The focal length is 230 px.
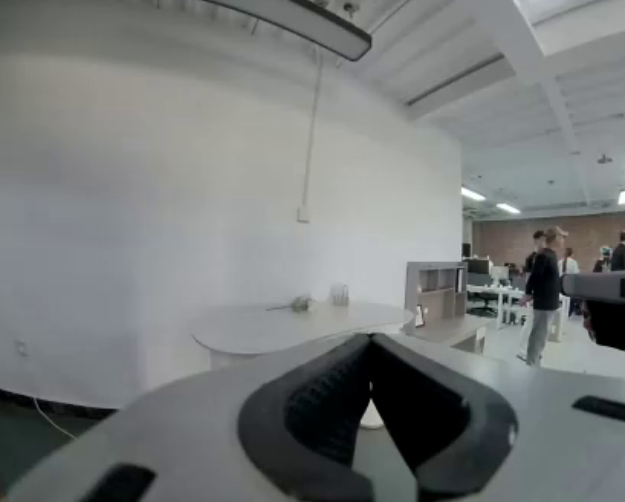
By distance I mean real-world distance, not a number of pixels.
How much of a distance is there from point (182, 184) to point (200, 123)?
37.9cm

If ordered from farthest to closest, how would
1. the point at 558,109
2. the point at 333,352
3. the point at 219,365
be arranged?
1. the point at 558,109
2. the point at 219,365
3. the point at 333,352

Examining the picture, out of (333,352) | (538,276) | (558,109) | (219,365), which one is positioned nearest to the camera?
(333,352)

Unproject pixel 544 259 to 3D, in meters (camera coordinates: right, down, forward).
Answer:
(2.410, 0.169, 1.677)

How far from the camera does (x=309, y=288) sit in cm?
159.8

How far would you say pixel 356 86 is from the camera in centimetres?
166.6

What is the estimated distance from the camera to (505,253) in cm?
446.1

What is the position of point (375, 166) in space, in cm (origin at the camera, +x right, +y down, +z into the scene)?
(50.7, -71.1, 178.6)

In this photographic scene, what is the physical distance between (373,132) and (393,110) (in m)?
0.410

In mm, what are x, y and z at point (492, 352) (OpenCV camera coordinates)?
(2500, 1583, 2590)

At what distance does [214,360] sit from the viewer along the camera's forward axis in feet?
3.170

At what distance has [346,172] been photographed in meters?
1.671

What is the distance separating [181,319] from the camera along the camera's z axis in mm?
1274

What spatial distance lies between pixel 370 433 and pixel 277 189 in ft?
5.538

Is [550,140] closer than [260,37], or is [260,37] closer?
[260,37]

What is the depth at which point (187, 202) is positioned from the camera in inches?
49.47

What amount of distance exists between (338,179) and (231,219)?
31.47 inches

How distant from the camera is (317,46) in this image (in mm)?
1375

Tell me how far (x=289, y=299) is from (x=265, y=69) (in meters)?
1.579

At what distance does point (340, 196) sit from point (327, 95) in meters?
0.815

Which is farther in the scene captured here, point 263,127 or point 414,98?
point 414,98

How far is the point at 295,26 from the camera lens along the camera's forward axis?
0.884m

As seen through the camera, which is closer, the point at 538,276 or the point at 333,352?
the point at 333,352
